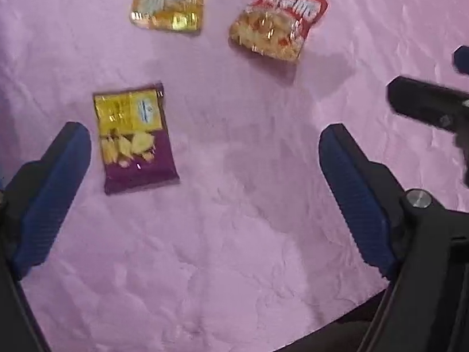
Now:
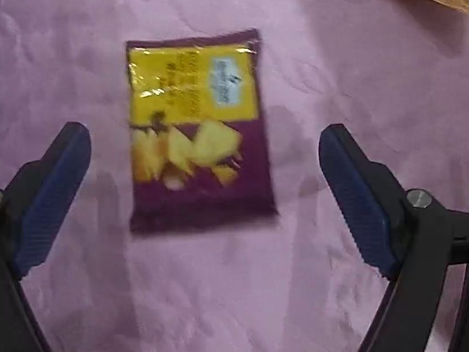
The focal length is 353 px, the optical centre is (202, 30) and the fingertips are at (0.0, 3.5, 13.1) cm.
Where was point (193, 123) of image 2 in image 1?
[130, 133]
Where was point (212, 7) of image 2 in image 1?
[137, 71]
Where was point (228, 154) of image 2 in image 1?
[149, 147]
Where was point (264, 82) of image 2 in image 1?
[166, 110]
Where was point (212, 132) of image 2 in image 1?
[140, 137]
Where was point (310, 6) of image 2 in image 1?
[193, 66]
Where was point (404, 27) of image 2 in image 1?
[253, 72]
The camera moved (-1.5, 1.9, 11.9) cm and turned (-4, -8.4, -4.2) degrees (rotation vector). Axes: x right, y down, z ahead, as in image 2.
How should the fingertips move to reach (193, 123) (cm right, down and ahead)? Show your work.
Same point in image 1: (130, 133)
Lens distortion: too large to triangulate
Depth ≈ 12.1 cm
Right of the camera = (x - centre x) × depth / focal length = (193 - 202) × 12.1 / 353 = -0.3 cm
Down from the camera = (y - centre y) × depth / focal length = (123 - 30) × 12.1 / 353 = 3.2 cm
From the fingertips = (right, down, depth) - fingertips = (-0.3, 3.2, 12.1) - (0.0, 3.5, 13.1) = (-0.3, -0.3, -1.0) cm
Between the fingers? yes
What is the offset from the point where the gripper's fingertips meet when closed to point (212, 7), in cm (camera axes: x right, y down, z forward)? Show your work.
Same point in image 1: (137, 71)
Lens distortion: small
With the camera's turn undone = (137, 71) rotated by (4, 8.4, 4.2) degrees = (188, 43)
Parallax in y = 43 - 7 = 36 px
Pixels from centre = 43 - 30 = 13 px
Depth = (focal length × move down - pixels from centre × move ahead) / parallax = (353 × 1.9 - 13 × 11.9) / 36 = (670.7 - 154.7) / 36 = 516 / 36 = 14.3 cm
Right of the camera = (x - centre x) × depth / focal length = (212 - 202) × 14.3 / 353 = 0.4 cm
Down from the camera = (y - centre y) × depth / focal length = (7 - 30) × 14.3 / 353 = -0.9 cm
From the fingertips = (right, down, depth) - fingertips = (0.4, -0.9, 14.3) - (0.0, 3.5, 13.1) = (0.4, -4.4, 1.2) cm
Between the fingers? no
